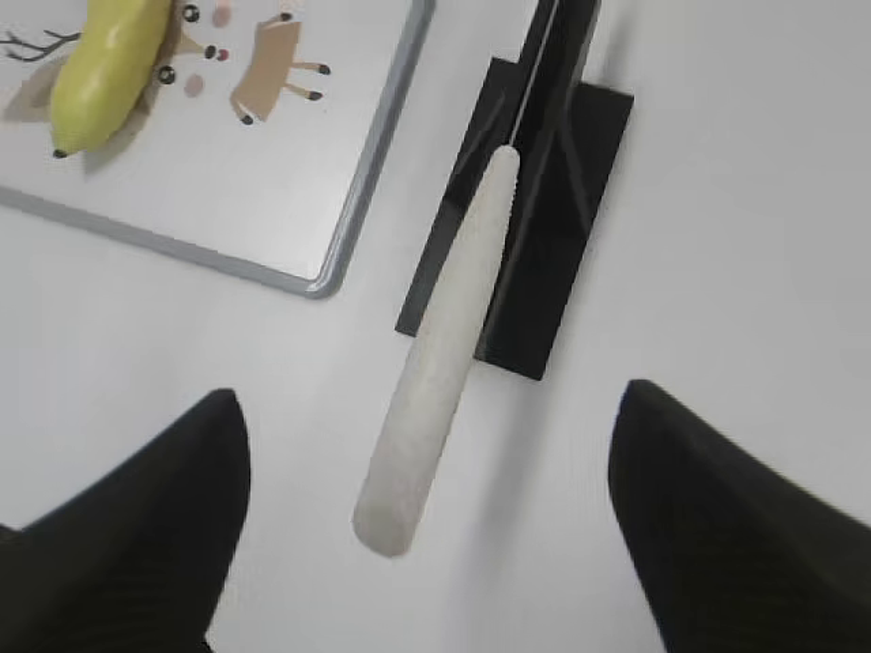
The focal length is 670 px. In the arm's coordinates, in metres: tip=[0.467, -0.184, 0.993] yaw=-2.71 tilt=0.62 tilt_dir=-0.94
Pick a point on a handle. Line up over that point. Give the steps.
Handle: pixel (437, 369)
Where the gripper would land: (485, 430)
Offset right in the picture ≈ -0.007 m
Offset up in the picture ≈ 0.019 m
Picture right, in the arm's axes = (cos(yaw), sin(yaw)) = (cos(-2.71), sin(-2.71)) = (-0.908, -0.418)
Picture up, in the arm's axes = (-sin(yaw), cos(yaw)) = (0.418, -0.908)
Move = offset right * picture right + offset up * picture up = -0.007 * (-0.908, -0.418) + 0.019 * (0.418, -0.908) = (0.014, -0.014) m
New position = tip + move = (0.467, -0.184) + (0.014, -0.014) = (0.481, -0.198) m
Length of the move = sqrt(0.014^2 + (-0.014)^2) = 0.01980 m
Lined up to begin with (within 0.02 m)? 0.01980 < 0.02, so yes
